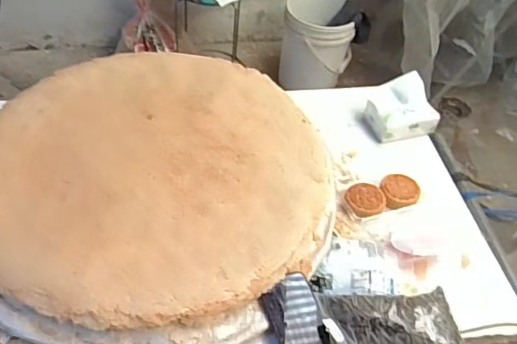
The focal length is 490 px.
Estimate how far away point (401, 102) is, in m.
0.966
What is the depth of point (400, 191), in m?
0.879
